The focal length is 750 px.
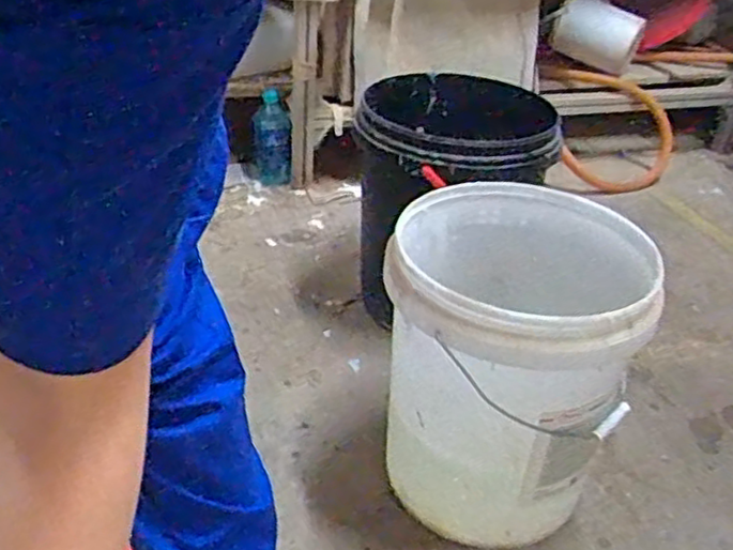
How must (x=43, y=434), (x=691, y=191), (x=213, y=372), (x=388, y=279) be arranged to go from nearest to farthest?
(x=43, y=434), (x=213, y=372), (x=388, y=279), (x=691, y=191)

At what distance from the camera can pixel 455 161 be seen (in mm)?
1074

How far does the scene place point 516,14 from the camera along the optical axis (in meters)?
1.697

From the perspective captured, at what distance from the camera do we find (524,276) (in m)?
0.971

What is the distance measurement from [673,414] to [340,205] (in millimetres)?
817

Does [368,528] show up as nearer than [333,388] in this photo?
Yes

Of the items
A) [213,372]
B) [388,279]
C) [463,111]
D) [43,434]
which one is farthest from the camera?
[463,111]

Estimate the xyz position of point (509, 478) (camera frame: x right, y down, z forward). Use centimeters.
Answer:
(16.3, 23.2, 85.2)

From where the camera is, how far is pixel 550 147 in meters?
1.150

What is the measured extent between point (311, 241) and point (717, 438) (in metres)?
0.854

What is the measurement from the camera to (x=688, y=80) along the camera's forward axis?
1.861 meters

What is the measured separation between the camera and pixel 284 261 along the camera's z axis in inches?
59.14

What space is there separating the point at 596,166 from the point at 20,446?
1.891m

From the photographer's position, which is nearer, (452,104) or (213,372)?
(213,372)

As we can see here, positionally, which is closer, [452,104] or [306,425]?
[306,425]

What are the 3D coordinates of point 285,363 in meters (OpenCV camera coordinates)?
(-0.130, 0.141, 1.205)

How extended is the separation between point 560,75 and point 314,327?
1058 millimetres

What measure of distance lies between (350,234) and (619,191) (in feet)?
2.212

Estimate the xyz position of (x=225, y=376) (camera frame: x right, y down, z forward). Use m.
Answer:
(-0.123, 0.088, 0.657)

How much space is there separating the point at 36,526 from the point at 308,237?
1.322 metres

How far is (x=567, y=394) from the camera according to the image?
0.776 m

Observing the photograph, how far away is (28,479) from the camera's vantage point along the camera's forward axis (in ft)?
0.928

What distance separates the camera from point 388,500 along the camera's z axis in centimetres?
99.4
